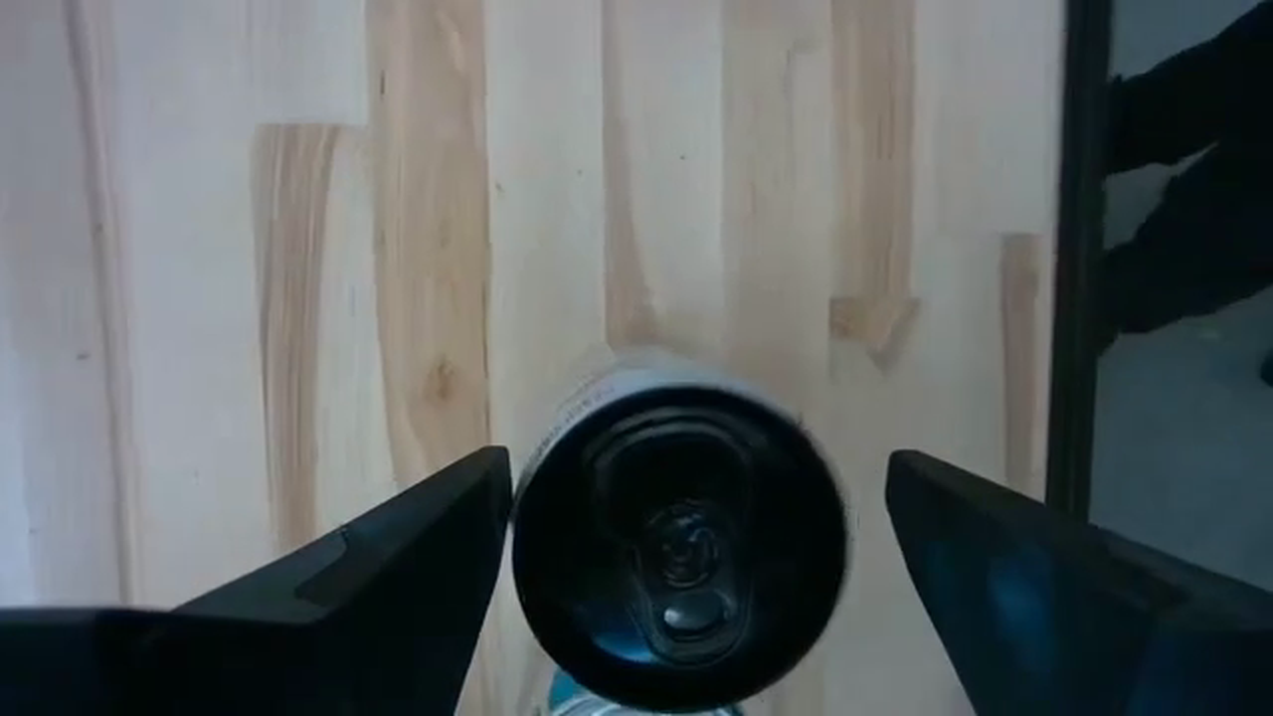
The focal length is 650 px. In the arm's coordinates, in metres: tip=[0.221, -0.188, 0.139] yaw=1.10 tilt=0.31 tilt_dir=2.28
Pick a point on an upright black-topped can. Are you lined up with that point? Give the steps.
Upright black-topped can: pixel (677, 551)
Where the gripper would land: (701, 477)
Error right in the picture ≈ -0.005 m
Error up in the picture ≈ -0.013 m
Picture right, in the arm's axes = (cos(yaw), sin(yaw)) = (cos(1.10), sin(1.10)) = (0.454, 0.891)
Picture up, in the arm's axes = (-sin(yaw), cos(yaw)) = (-0.891, 0.454)
Move = error right × picture right + error up × picture up = -0.005 × (0.454, 0.891) + (-0.013) × (-0.891, 0.454) = (0.009, -0.010) m
Goal = tip + move = (0.221, -0.188) + (0.009, -0.010) = (0.230, -0.198) m
Distance to move = √(0.009² + (-0.010)²) = 0.013 m
Lined up (within 0.02 m)? 0.013 < 0.02, so yes
